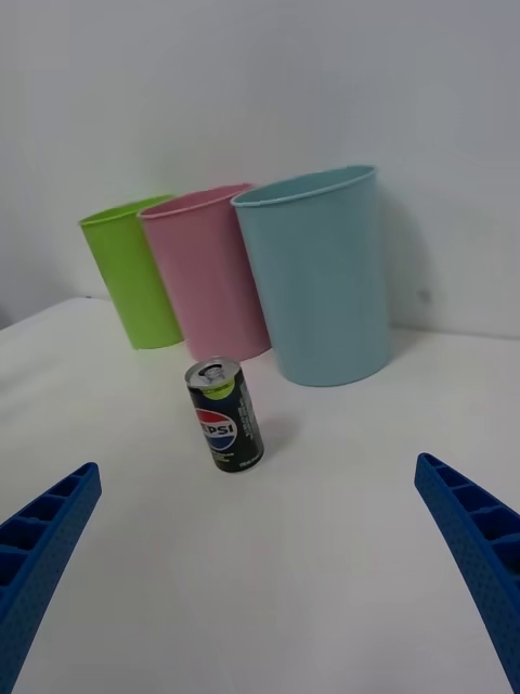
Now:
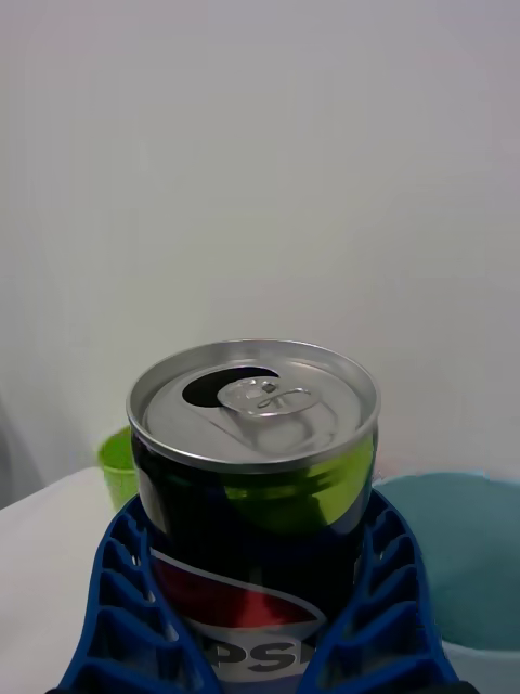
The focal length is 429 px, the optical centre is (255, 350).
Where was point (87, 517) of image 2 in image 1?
[73, 321]
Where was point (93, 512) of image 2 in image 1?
[78, 318]
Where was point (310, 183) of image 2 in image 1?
out of view
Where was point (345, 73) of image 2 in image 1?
out of view
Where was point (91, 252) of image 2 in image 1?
[40, 77]
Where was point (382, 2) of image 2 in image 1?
out of view
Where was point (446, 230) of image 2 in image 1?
out of view
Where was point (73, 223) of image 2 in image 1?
[18, 50]
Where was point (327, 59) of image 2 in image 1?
out of view
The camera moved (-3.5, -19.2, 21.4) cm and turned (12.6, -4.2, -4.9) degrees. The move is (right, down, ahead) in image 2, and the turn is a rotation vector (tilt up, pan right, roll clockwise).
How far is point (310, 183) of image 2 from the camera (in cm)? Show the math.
Same point in image 1: out of view, so can't triangulate
Depth by eye: about 38.9 cm
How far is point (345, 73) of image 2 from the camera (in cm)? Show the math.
Same point in image 1: out of view, so can't triangulate
Depth by eye: about 35.2 cm
